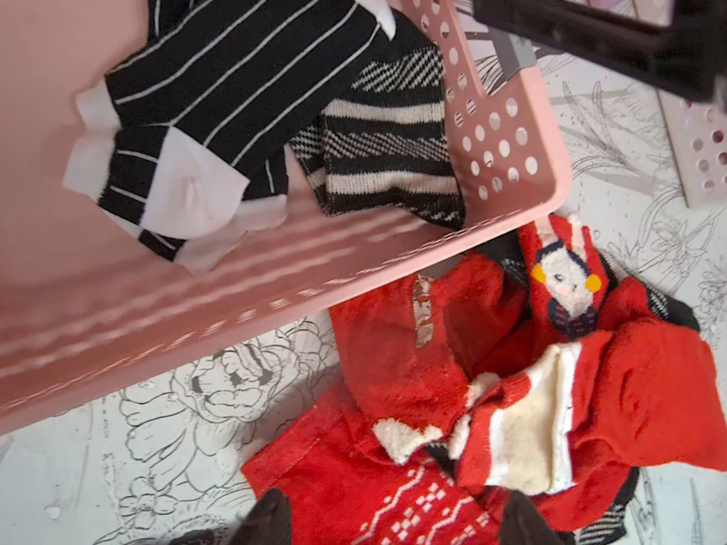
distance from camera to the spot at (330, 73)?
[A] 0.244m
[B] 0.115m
A
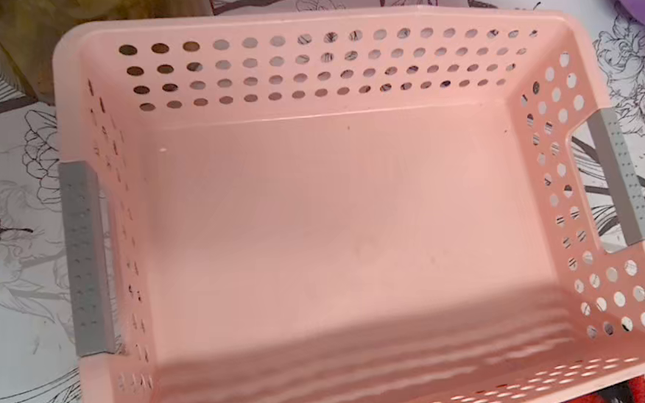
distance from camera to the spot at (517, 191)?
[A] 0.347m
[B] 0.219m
A
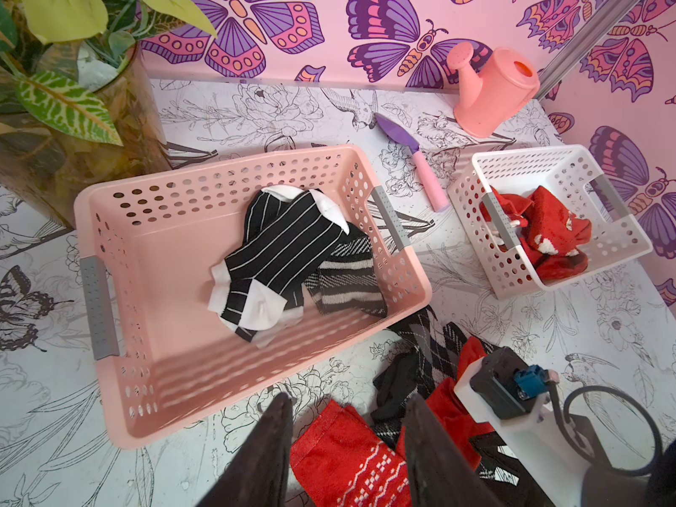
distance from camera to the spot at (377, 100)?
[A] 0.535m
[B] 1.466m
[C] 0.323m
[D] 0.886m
A
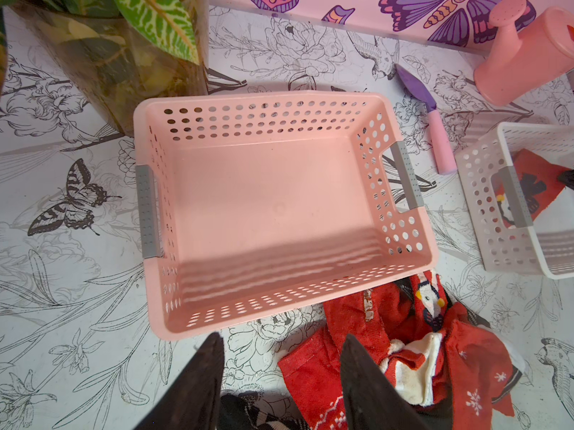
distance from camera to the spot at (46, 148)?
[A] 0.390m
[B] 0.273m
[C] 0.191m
B
